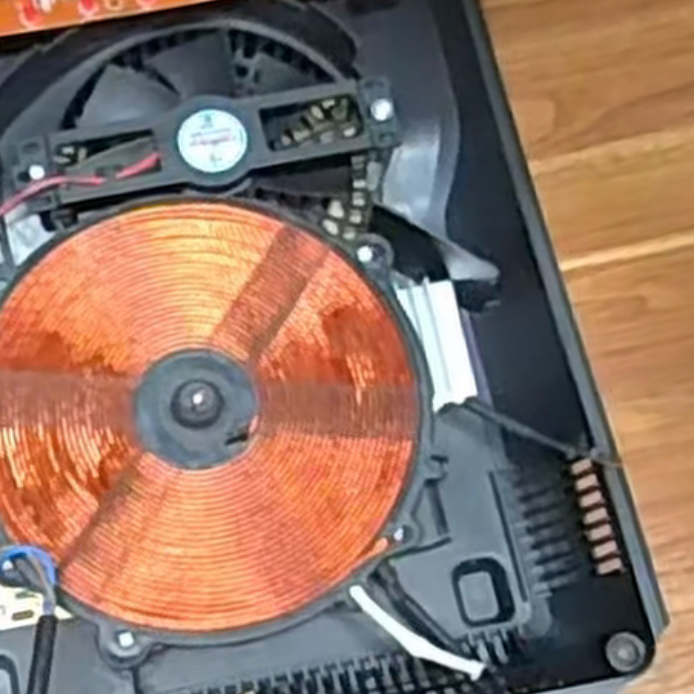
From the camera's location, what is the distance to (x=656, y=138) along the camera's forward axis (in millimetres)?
535

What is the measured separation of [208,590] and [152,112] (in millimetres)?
184

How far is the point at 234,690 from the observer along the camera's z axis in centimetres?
42.0

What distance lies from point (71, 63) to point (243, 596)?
219mm

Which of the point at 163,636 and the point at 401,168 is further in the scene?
the point at 401,168

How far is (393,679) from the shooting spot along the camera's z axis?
42.7 cm

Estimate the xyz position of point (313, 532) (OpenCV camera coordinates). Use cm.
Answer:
(-1.1, 6.2, 40.6)

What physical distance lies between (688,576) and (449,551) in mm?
95

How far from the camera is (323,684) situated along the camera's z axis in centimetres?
42.6

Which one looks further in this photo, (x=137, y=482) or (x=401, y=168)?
(x=401, y=168)

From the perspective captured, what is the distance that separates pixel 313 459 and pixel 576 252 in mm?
161

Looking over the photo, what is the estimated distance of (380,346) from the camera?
1.404 feet

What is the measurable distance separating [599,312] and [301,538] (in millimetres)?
171

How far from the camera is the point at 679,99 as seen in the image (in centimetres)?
54.5

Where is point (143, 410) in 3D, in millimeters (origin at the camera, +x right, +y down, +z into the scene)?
(-70, 22, 412)

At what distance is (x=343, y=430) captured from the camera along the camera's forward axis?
41.7cm

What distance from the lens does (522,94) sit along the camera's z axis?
530 mm

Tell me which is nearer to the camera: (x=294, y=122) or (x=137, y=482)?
(x=137, y=482)

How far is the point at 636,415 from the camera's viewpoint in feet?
1.604

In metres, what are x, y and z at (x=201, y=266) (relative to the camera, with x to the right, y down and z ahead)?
(-0.052, -0.029, 0.434)

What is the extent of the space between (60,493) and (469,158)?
0.209m
